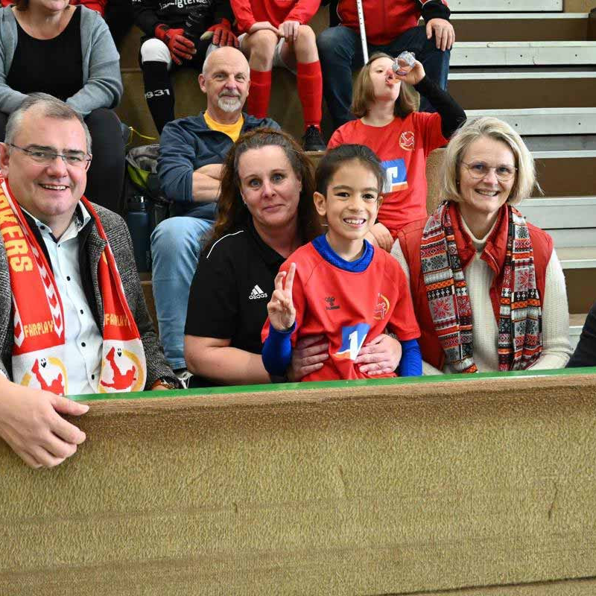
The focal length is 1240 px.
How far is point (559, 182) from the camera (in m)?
3.473
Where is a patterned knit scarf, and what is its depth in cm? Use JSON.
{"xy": [49, 310], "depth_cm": 211.9}
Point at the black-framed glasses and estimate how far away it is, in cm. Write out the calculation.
Pixel: (52, 156)
Edge pixels: (7, 144), (89, 161)
Span in the image = sqrt((89 - 7)**2 + (161 - 144)**2) = 84 px
Actual span ~ 14.4 cm
Depth = focal length * actual span / span in the image = 1240 * 14.4 / 84 = 212.6 cm
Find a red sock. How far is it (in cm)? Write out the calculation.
Pixel: (309, 92)
Edge pixels: (308, 63), (313, 125)
Span in the image = sqrt((313 - 308)**2 + (125 - 63)**2) = 62 px
Actual span ~ 16.7 cm
Depth = focal length * actual span / span in the image = 1240 * 16.7 / 62 = 334.0 cm
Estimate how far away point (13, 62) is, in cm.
304.1
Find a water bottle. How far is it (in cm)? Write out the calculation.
Pixel: (139, 231)
Edge pixels: (135, 195), (143, 272)
Span in the image = sqrt((143 - 135)**2 + (272 - 195)**2) = 77 px
Actual span ~ 19.5 cm
Depth = focal length * actual span / span in the image = 1240 * 19.5 / 77 = 314.0 cm
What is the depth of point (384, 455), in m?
1.659
